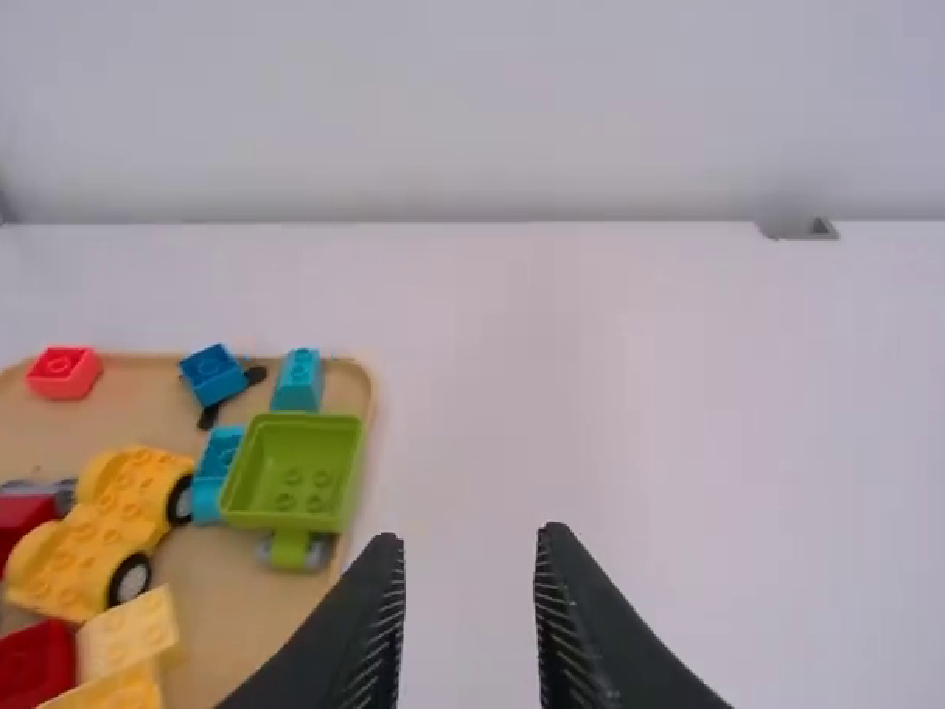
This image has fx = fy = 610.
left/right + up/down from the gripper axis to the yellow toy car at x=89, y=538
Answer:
left: 19.1 centimeters, down: 14.9 centimeters
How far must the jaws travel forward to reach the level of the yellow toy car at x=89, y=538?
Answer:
~15.7 centimeters
